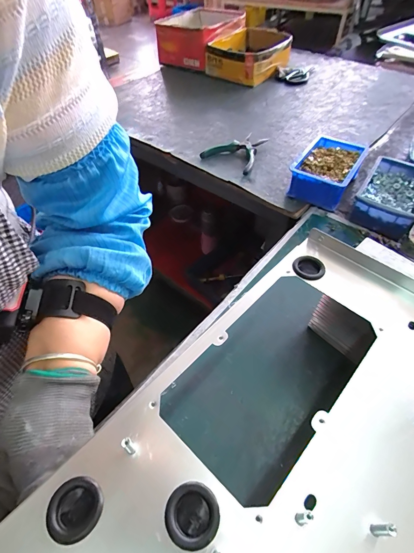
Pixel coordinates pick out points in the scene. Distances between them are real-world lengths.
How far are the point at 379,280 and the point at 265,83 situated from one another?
0.769 metres

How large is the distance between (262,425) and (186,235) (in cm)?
93.1

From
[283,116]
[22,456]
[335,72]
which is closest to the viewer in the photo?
[22,456]

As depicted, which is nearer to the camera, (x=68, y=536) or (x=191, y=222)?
(x=68, y=536)

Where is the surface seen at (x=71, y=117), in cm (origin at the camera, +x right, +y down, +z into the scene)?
(-9.2, -10.9, 20.8)

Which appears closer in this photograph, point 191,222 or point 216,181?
point 216,181

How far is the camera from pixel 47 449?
209 mm

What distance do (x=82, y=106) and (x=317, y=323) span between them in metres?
0.323

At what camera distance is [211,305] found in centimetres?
100.4

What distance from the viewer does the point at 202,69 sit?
902 mm

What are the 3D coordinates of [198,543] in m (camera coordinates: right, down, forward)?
(-0.005, 0.142, 0.162)

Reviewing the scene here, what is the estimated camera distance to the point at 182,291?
109.2 centimetres

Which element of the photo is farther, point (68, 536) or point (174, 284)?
point (174, 284)

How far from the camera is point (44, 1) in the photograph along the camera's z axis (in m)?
0.162

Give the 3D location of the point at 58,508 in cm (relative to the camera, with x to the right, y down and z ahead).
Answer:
(-8.3, 13.0, 17.1)

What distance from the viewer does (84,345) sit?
260 mm

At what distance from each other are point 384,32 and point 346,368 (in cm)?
131.1

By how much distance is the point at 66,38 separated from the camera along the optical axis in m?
0.181

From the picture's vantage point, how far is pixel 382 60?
1.101 m

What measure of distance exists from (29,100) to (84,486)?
231 mm

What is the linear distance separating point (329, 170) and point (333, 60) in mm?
624

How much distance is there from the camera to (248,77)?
81.6 centimetres

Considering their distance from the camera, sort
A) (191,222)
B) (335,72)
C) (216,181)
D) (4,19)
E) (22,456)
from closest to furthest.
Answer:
1. (4,19)
2. (22,456)
3. (216,181)
4. (335,72)
5. (191,222)
